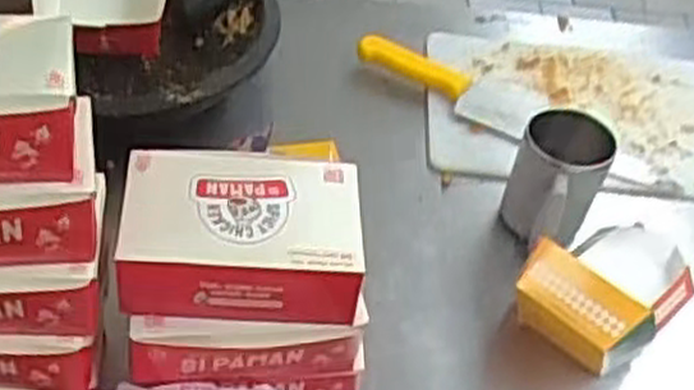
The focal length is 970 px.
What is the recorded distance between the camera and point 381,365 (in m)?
0.817

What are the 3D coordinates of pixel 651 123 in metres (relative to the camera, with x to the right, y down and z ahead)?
(0.319, -0.075, 1.074)

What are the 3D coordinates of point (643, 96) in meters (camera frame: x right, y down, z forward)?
(0.320, -0.106, 1.104)

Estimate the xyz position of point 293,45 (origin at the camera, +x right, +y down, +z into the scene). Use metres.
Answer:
(-0.061, -0.164, 1.074)

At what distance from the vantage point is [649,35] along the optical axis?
47.34 inches

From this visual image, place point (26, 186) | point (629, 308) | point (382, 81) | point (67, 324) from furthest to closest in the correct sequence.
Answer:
1. point (382, 81)
2. point (629, 308)
3. point (67, 324)
4. point (26, 186)

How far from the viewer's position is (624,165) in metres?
1.007

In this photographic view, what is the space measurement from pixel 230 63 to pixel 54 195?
1.334 feet

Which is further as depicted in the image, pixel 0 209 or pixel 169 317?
pixel 169 317

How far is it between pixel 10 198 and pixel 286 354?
23.4cm

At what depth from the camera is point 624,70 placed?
3.714 feet

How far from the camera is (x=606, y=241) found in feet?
3.010

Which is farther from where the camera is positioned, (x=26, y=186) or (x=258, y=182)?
(x=258, y=182)

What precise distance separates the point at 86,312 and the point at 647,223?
0.570 meters

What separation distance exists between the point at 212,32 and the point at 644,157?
1.524ft

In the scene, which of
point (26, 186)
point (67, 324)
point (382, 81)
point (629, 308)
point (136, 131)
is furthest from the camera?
point (382, 81)

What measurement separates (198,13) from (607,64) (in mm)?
463

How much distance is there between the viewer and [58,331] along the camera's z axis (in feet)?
2.124

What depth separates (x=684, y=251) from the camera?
3.118 feet

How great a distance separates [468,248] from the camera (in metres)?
0.950

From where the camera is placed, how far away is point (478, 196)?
0.983 m

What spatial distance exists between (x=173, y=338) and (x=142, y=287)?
0.148 ft

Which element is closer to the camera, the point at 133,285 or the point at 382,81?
the point at 133,285
